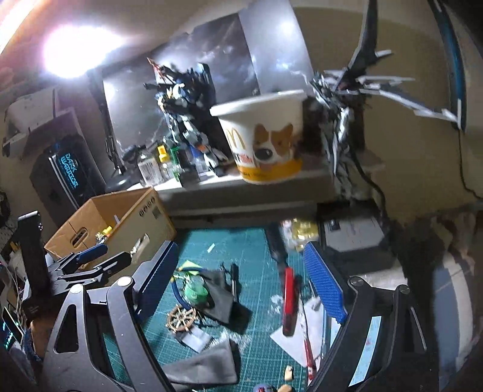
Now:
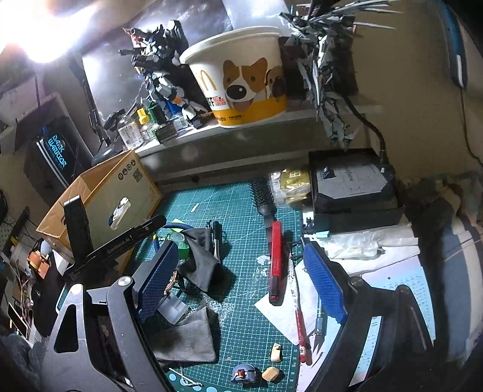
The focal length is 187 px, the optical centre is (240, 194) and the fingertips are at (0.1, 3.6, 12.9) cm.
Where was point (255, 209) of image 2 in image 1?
[268, 254]
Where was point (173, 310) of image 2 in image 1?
[197, 340]
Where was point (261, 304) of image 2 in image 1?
[275, 335]
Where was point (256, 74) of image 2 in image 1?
[283, 140]
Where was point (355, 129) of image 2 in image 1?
[361, 190]
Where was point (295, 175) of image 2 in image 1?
[306, 226]
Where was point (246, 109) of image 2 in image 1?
[270, 169]
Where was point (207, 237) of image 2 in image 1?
[221, 276]
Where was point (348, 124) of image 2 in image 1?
[355, 184]
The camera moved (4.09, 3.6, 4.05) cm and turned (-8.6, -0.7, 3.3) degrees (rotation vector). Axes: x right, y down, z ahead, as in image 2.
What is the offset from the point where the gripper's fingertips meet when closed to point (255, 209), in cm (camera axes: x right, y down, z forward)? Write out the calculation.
In image 1: (268, 254)
Lens distortion: too large to triangulate
Depth by eye ≈ 34.0 cm
Right of the camera = (x - centre x) * depth / focal length = (255 - 240) * 34.0 / 187 = 2.7 cm
Down from the camera = (y - centre y) * depth / focal length = (209 - 194) * 34.0 / 187 = 2.7 cm
Offset = (right, down, depth) - fingertips = (2.7, 2.7, 34.0) - (0.1, 3.6, 12.9) = (2.6, -0.9, 21.1) cm
Between the fingers? no
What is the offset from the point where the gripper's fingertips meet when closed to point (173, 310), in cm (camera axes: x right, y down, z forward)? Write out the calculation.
In image 1: (197, 340)
Lens distortion: too large to triangulate
Depth by eye ≈ 21.5 cm
Right of the camera ≈ -9.4 cm
Down from the camera ≈ 16.5 cm
Offset = (right, down, depth) - fingertips = (-9.4, 16.5, 21.5) - (0.1, 3.6, 12.9) = (-9.5, 12.9, 8.6) cm
Between the fingers? no
